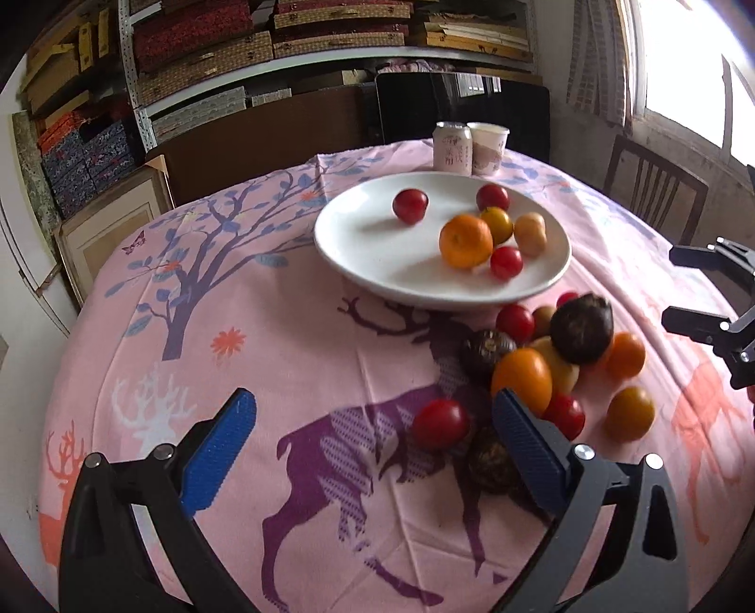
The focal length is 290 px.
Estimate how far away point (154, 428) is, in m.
0.165
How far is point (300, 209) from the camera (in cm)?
39.2
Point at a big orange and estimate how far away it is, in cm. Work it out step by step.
Location: (465, 241)
Endpoints: (457, 215), (473, 267)
Apparent span = sqrt((473 - 457)^2 + (267 - 215)^2) = 54 px
True span: about 4.8 cm
Depth = focal length * true span / apparent span = 290 * 4.8 / 54 = 25.8 cm
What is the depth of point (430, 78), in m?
0.870
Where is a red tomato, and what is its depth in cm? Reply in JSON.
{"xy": [441, 424], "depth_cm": 14.3}
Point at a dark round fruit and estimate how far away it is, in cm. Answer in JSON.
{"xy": [583, 322], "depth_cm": 13.7}
